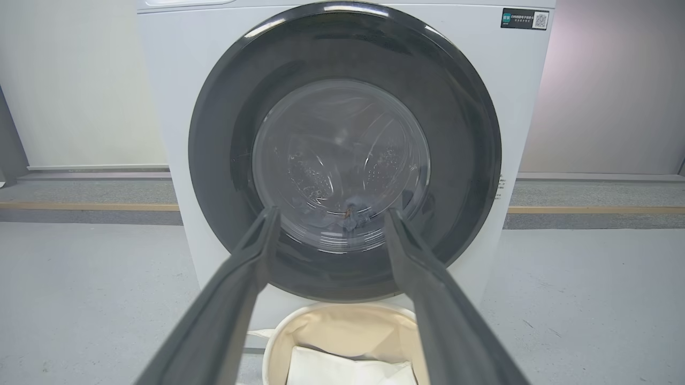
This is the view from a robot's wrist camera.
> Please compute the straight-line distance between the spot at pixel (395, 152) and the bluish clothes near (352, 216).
0.149 m
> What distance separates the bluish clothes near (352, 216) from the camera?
0.507 m
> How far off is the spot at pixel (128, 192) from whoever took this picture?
1.457 m
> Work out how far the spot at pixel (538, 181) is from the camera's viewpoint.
1.310 m
